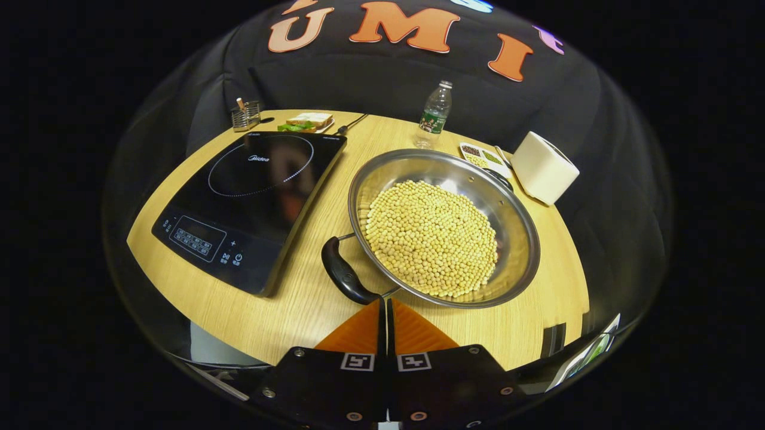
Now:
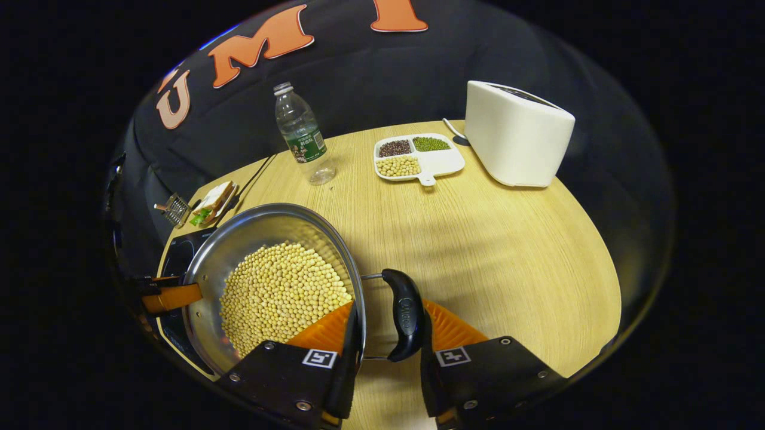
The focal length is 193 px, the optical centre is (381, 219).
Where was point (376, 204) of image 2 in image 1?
hidden
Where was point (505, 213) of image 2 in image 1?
[526, 206]
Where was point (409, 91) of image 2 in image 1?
[484, 119]
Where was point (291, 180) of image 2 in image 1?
[396, 137]
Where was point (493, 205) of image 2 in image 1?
[521, 200]
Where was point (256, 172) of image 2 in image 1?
[353, 120]
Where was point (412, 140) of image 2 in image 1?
[481, 151]
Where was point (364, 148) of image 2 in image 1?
[448, 141]
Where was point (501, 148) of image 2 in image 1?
[534, 176]
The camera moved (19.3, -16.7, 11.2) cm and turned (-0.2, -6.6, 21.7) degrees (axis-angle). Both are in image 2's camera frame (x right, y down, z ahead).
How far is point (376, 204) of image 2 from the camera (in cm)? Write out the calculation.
Match in image 1: hidden, so can't triangulate
Estimated depth ~ 28.2 cm
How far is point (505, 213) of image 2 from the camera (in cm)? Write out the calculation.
Match in image 1: (526, 206)
Lens distortion: too large to triangulate
Estimated depth ~ 22.8 cm
